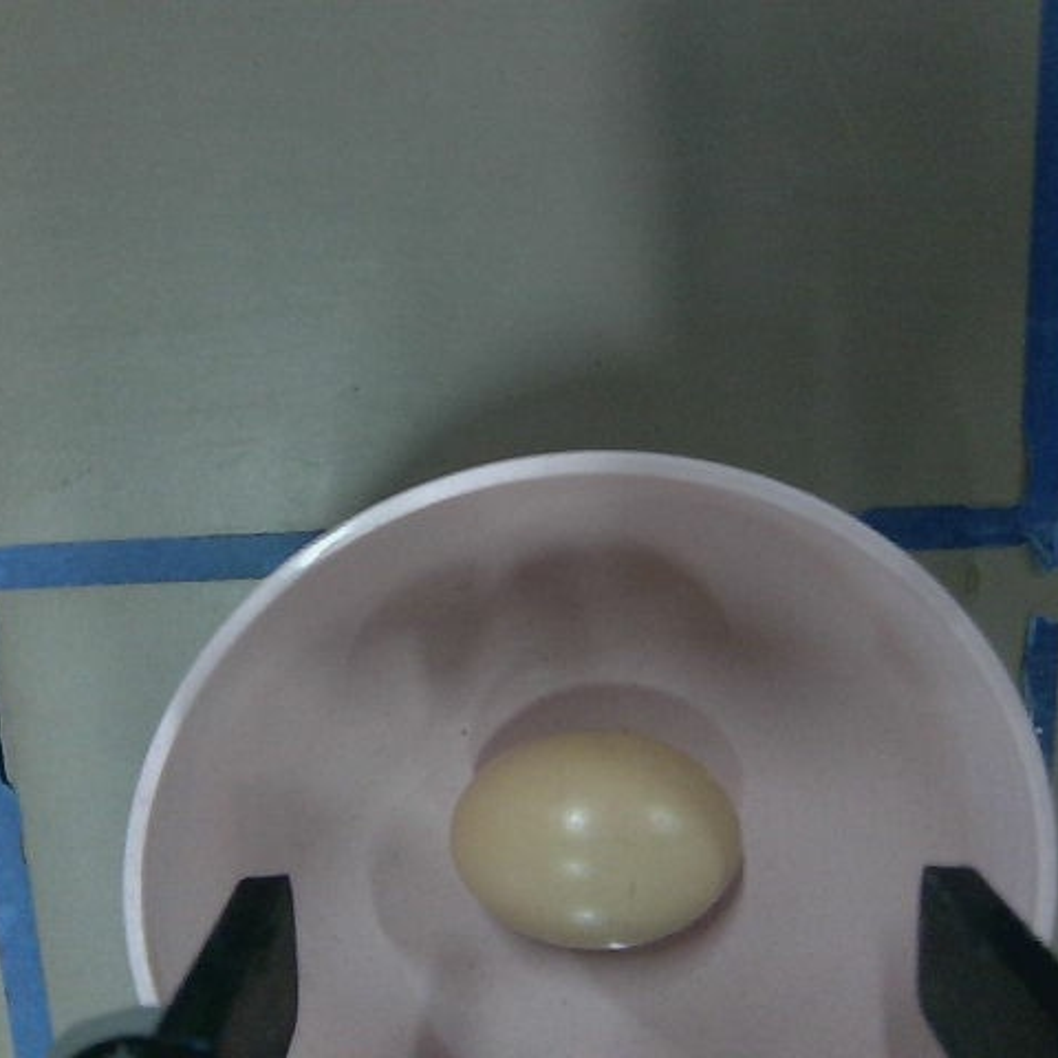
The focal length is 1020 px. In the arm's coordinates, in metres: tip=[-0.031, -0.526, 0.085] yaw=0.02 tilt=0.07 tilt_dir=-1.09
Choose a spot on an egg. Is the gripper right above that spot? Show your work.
Egg: at (594, 838)
Where the gripper would land: (580, 804)
Offset right in the image ≈ 0.002 m
Offset up in the image ≈ -0.006 m
Image right, in the arm's axes = (cos(yaw), sin(yaw)) = (cos(0.02), sin(0.02)) = (1.000, 0.020)
Image up, in the arm's axes = (-sin(yaw), cos(yaw)) = (-0.020, 1.000)
Move = offset right × image right + offset up × image up = 0.002 × (1.000, 0.020) + (-0.006) × (-0.020, 1.000) = (0.002, -0.006) m
Target = tip + move = (-0.031, -0.526) + (0.002, -0.006) = (-0.029, -0.532) m
Distance to move = √(0.002² + (-0.006)²) = 0.006 m
Lined up (within 0.02 m)? 0.006 < 0.02, so yes
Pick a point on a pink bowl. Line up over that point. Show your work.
Pink bowl: at (693, 605)
Where the gripper would land: (580, 804)
Offset right in the image ≈ 0.026 m
Offset up in the image ≈ 0.032 m
Image right, in the arm's axes = (cos(yaw), sin(yaw)) = (cos(0.02), sin(0.02)) = (1.000, 0.020)
Image up, in the arm's axes = (-sin(yaw), cos(yaw)) = (-0.020, 1.000)
Move = offset right × image right + offset up × image up = 0.026 × (1.000, 0.020) + 0.032 × (-0.020, 1.000) = (0.025, 0.033) m
Target = tip + move = (-0.031, -0.526) + (0.025, 0.033) = (-0.006, -0.493) m
Distance to move = √(0.025² + 0.033²) = 0.041 m
Lined up already (within 0.02 m)? 0.041 ≥ 0.02, so no
